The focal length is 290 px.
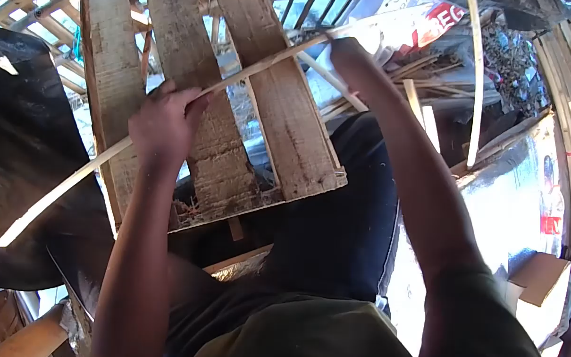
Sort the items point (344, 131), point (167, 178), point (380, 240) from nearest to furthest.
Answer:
point (167, 178)
point (380, 240)
point (344, 131)

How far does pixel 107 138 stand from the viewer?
0.355 meters

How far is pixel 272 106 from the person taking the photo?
0.423 meters

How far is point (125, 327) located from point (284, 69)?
41.9 cm

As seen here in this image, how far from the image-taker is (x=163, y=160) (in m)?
0.325

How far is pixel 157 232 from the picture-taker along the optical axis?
30.4cm

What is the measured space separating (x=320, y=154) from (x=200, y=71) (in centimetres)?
22.0

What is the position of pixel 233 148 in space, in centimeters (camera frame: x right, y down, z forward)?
(-7.2, -4.2, 40.2)

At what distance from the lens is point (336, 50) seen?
1.333 ft

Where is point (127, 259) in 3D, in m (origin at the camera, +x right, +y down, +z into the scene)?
(-0.169, 0.088, 0.272)

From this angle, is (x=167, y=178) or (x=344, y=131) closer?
(x=167, y=178)

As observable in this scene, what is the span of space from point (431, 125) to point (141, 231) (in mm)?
643

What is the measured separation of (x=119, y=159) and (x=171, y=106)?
117 mm

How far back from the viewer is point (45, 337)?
1.175 ft

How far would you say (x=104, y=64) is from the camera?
0.367 meters

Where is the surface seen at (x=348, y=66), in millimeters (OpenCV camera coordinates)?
(98, -162, 397)

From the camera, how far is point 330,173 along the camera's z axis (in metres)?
0.425

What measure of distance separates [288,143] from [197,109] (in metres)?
0.138

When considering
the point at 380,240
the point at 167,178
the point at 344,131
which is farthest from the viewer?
the point at 344,131

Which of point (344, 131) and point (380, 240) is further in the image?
point (344, 131)

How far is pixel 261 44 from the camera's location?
0.433m

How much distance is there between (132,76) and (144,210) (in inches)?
8.83
